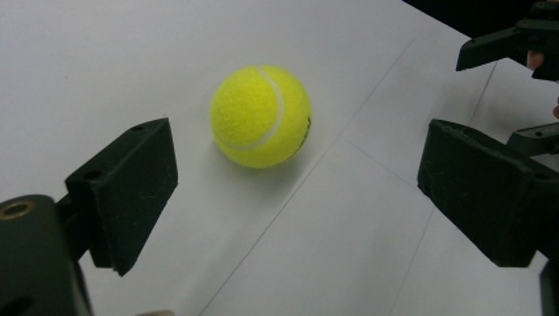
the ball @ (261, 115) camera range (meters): 0.16
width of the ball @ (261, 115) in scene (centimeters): 6
